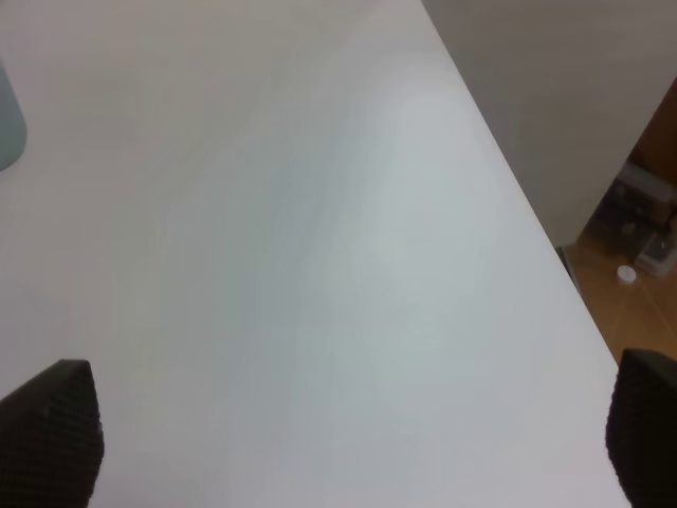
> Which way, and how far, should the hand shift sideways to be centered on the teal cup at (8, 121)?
21.8 cm left
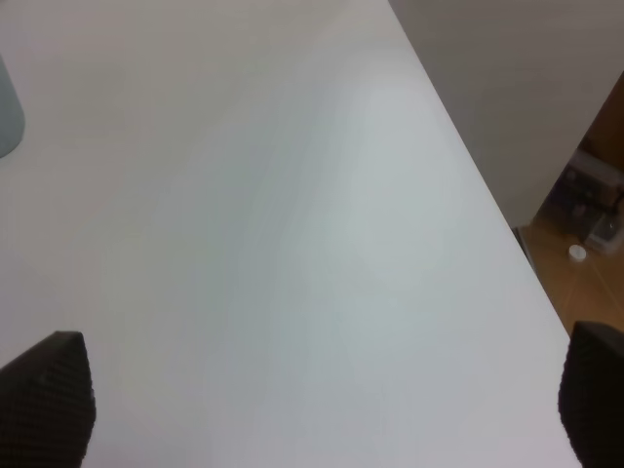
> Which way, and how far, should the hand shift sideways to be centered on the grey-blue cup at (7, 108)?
21.8 cm left
